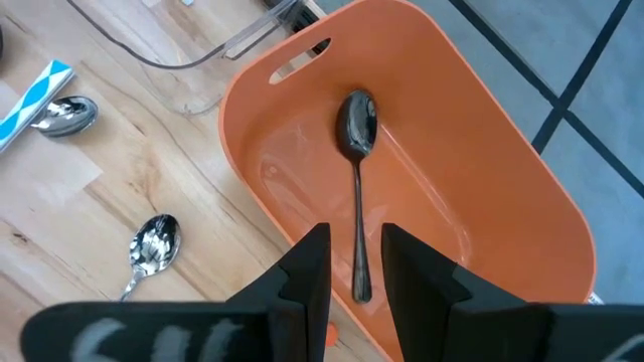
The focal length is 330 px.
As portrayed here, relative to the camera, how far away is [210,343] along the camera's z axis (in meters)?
0.036

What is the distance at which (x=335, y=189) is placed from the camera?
319mm

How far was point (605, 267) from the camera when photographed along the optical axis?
1.465 meters

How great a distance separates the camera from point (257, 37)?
12.91 inches

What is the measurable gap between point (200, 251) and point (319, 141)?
14.9cm

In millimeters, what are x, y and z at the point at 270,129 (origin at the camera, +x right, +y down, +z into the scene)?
(-51, -49, 299)

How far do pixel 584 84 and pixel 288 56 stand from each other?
2043 millimetres

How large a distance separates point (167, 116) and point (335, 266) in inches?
8.09

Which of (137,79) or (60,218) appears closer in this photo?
(60,218)

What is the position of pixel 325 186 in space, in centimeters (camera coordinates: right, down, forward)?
(-0.1, 0.4, 31.7)

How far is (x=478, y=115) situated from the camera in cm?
26.1

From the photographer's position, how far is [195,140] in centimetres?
29.3

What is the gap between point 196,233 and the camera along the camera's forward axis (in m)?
0.278

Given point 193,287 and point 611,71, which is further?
point 611,71

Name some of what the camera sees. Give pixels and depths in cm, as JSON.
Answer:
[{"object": "orange bin", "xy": [483, 160], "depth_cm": 28.3}, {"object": "dark-handled spoon", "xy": [358, 172], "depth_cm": 32.7}]

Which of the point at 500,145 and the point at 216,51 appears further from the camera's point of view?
the point at 216,51

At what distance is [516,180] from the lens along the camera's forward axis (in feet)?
0.888

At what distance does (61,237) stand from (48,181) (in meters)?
0.046
